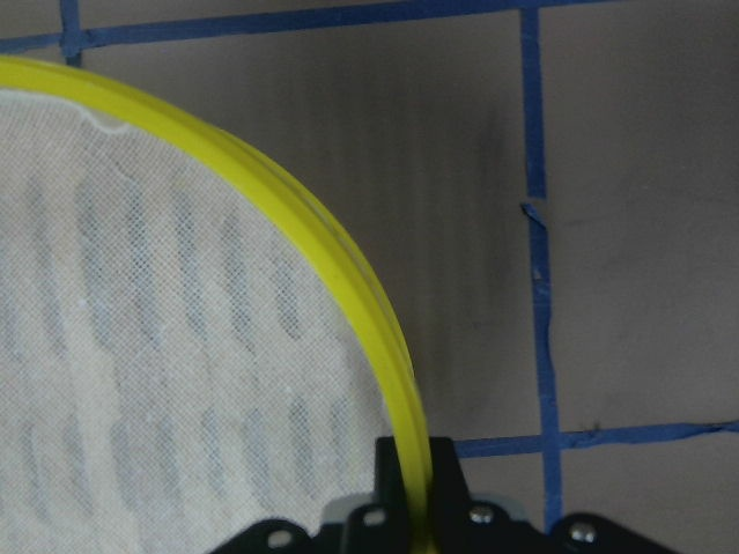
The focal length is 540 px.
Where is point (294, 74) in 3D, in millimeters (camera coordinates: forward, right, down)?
(303, -42, -114)

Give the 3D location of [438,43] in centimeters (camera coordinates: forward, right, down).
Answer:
(29.9, 3.9, -13.0)

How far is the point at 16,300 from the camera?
15.8 centimetres

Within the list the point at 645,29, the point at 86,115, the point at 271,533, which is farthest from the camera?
the point at 645,29

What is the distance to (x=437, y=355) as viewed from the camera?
1.031 feet

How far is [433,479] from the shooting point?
0.135 metres

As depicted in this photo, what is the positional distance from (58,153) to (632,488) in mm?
337

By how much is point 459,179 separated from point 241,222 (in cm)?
18.0

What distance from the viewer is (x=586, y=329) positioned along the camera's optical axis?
31.1 cm

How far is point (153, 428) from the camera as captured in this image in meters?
0.163

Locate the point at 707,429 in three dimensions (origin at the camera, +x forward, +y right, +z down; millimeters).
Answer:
(315, 199, 90)

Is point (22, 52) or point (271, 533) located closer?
point (271, 533)

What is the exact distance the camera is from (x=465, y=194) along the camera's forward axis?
30.5cm

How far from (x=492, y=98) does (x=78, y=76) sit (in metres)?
0.231

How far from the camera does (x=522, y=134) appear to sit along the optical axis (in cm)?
30.2

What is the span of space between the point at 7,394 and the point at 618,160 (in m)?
0.303

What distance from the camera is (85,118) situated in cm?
14.3

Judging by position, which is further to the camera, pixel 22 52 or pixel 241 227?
pixel 22 52

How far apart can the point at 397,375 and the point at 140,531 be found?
105mm

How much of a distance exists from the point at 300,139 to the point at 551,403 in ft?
0.693

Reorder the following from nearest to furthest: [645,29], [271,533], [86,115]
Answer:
[271,533] < [86,115] < [645,29]

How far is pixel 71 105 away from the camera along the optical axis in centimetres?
14.0

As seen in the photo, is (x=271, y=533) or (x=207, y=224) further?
(x=207, y=224)
